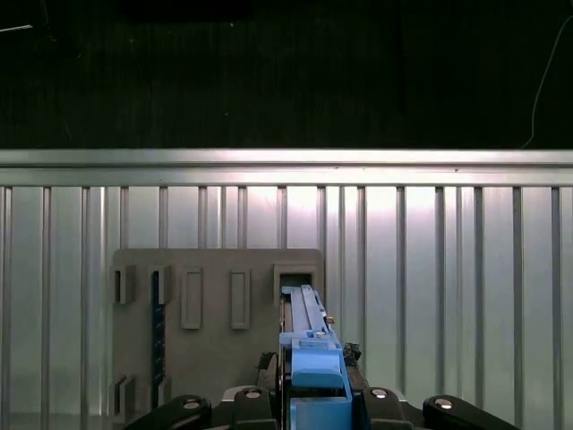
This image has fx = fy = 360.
Is point x=26, y=30 set back farther from the camera than point x=14, y=395? Answer yes or no. Answer: yes
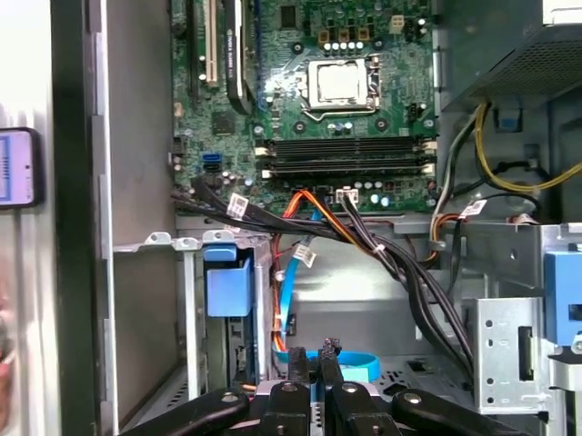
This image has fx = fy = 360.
Is point x=214, y=368 set back farther from the camera than point x=561, y=211? Answer yes or no. Answer: no
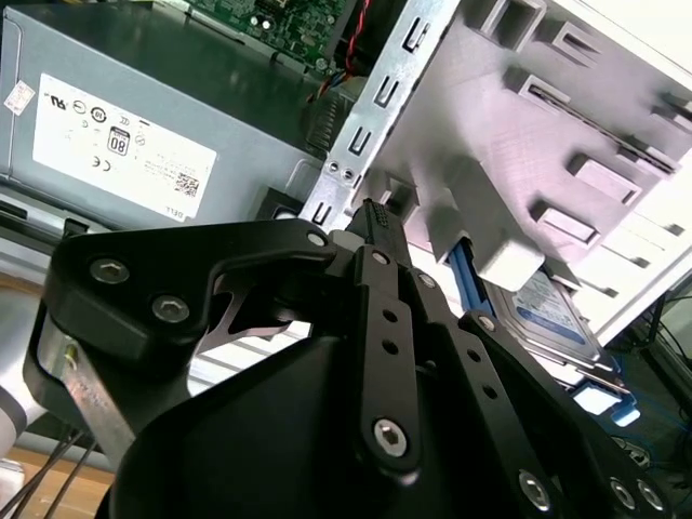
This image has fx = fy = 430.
Is point x=325, y=402 set back farther from the camera than point x=363, y=72? Answer yes or no. Answer: no
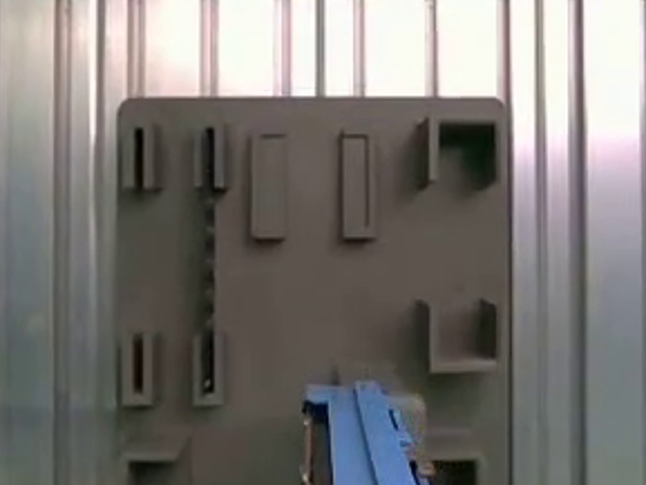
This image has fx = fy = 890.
Is point x=372, y=443 set back farther from the camera than point x=139, y=405? Answer yes or no. Answer: no
